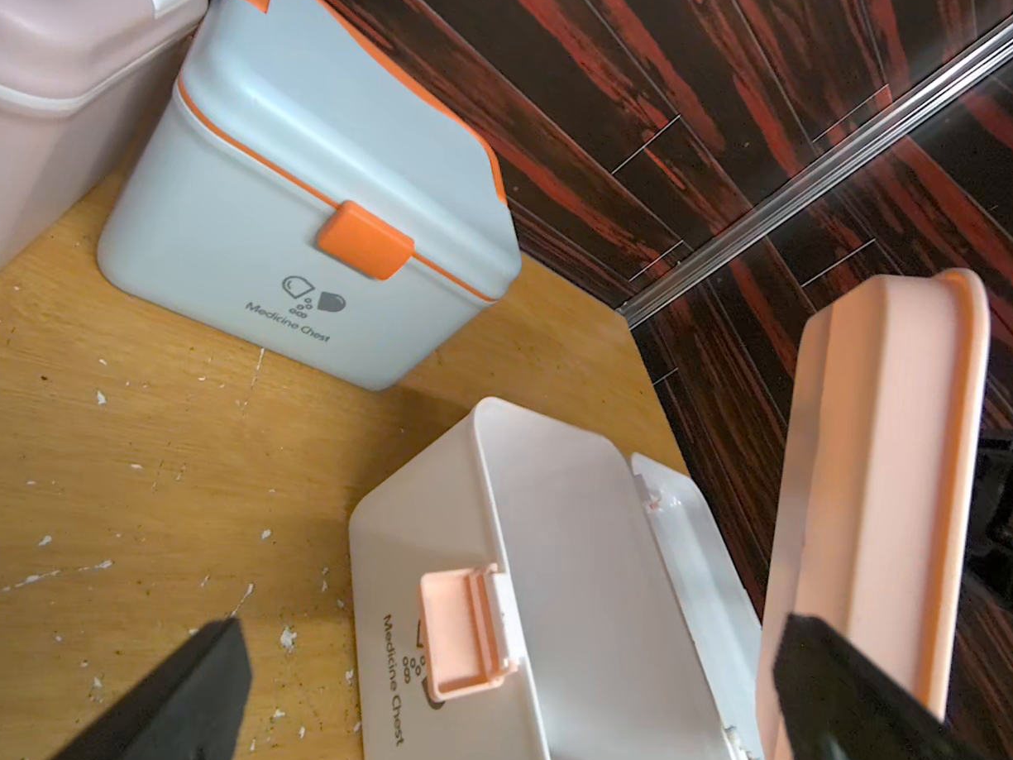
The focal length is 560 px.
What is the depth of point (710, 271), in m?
0.950
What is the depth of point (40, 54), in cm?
18.7
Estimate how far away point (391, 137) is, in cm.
32.4
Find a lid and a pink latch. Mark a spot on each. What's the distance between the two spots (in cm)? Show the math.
Lid: at (292, 87), depth ≈ 27.3 cm
Pink latch: at (468, 597), depth ≈ 24.7 cm
Offset in the image plane ≈ 24.0 cm
Depth offset = 27.3 - 24.7 = 2.6 cm
Total distance = √(offset in the image plane² + depth offset²) = √(24.0² + 2.6²) = 24.1 cm
